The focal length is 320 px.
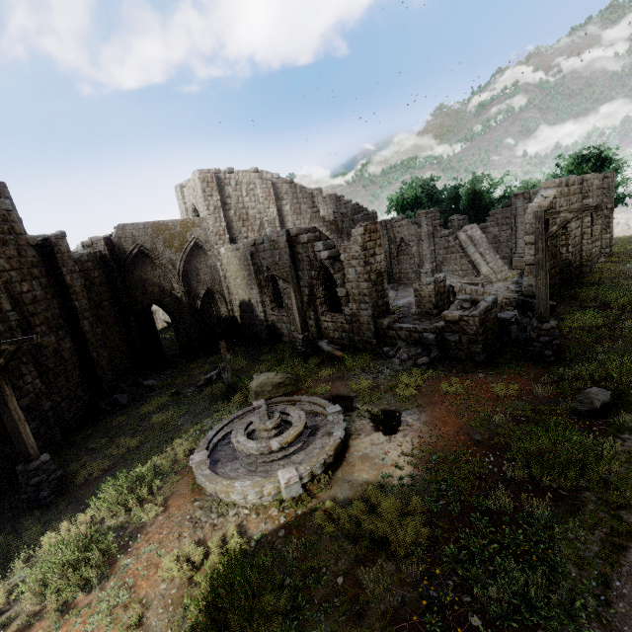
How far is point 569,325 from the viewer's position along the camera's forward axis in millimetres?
12508

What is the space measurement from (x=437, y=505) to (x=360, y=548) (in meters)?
1.67

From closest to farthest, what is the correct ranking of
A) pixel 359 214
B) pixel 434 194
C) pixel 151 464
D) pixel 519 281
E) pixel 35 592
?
pixel 35 592, pixel 151 464, pixel 519 281, pixel 359 214, pixel 434 194

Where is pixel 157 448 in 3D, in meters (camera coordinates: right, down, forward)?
(-5.12, 4.29, 10.20)

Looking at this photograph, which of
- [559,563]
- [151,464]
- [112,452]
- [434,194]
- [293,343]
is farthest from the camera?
[434,194]

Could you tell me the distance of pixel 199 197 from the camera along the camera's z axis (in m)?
24.6

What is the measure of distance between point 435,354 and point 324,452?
6.39 metres

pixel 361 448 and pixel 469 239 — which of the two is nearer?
pixel 361 448

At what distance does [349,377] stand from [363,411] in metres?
2.77

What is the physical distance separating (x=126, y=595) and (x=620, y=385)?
38.7 ft

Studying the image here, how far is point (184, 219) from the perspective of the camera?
2325 centimetres

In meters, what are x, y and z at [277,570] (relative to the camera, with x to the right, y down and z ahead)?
(-0.65, 4.37, 5.43)

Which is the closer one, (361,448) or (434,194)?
(361,448)

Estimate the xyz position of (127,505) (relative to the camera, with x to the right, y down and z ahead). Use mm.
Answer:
(-4646, 4671, 7805)

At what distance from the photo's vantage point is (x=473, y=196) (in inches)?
1249

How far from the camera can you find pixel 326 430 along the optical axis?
28.4 ft

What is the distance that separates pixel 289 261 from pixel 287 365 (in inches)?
251

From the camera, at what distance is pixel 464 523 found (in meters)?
5.57

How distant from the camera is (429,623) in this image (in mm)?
4309

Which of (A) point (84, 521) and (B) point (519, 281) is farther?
(B) point (519, 281)

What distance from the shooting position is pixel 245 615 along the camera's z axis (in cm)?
459

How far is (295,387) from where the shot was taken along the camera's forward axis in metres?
12.4

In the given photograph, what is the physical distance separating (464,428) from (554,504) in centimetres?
249
